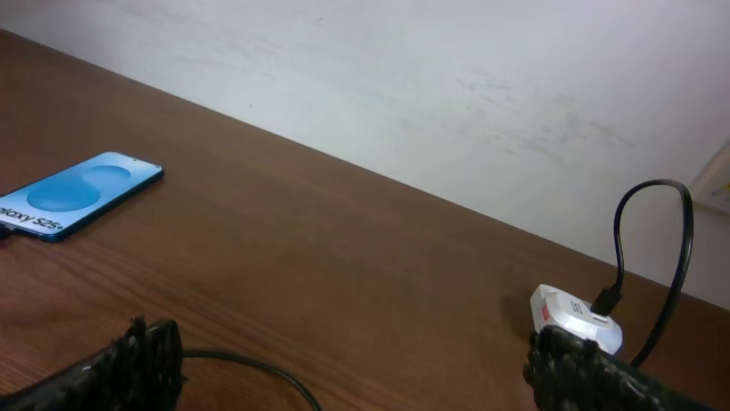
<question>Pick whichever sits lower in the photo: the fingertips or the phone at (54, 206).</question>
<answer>The fingertips.</answer>
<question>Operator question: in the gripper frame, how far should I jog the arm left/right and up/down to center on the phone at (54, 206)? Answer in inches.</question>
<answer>11.2 in to the left; 2.8 in down.</answer>
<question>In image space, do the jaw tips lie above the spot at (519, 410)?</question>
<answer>Yes.</answer>
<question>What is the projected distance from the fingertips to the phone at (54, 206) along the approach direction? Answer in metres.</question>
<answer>Roughly 0.232 m.</answer>
